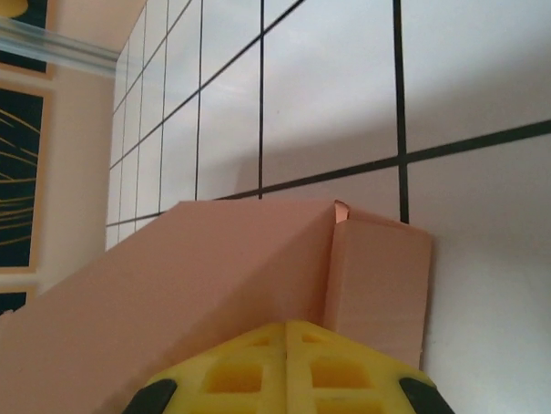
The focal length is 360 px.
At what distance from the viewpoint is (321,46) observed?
0.178 meters

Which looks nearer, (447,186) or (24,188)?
(447,186)

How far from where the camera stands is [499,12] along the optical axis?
0.109 metres

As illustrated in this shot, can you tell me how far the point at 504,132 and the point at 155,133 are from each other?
14.76 inches

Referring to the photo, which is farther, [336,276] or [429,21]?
[429,21]

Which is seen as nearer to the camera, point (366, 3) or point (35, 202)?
point (366, 3)

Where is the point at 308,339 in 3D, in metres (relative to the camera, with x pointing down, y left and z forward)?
(0.030, -0.007, 0.081)

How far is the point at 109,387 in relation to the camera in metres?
0.075

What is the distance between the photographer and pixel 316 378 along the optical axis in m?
0.071

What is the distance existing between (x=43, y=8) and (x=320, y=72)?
0.613 m

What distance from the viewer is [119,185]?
0.558 meters

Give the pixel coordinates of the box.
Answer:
(214, 277)

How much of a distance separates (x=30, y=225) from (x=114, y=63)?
0.345m

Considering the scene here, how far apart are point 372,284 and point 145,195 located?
1.237ft

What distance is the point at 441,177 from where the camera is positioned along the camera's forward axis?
12.1 centimetres

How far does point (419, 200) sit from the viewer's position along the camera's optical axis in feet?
0.418

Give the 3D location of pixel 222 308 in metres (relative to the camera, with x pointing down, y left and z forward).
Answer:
(0.025, 0.013, 0.087)

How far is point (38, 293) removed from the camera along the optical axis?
0.626 meters
